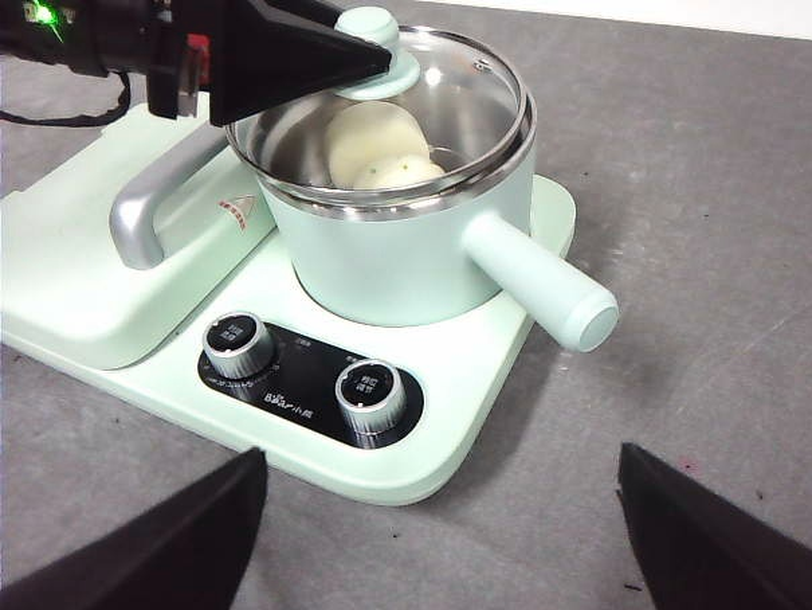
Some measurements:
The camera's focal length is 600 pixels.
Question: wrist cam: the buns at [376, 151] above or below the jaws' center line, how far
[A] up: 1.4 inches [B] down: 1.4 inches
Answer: [A]

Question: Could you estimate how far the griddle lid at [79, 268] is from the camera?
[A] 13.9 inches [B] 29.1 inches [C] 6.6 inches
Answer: [A]

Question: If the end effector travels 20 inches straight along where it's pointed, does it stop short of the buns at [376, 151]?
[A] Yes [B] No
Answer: [B]

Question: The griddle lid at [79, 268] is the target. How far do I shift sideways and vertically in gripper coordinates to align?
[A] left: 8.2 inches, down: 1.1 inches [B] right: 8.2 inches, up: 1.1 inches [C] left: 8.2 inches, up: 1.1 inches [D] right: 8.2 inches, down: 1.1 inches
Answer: [A]

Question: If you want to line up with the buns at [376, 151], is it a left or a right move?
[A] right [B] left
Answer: [B]

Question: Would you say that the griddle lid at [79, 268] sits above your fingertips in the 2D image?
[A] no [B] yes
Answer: [B]

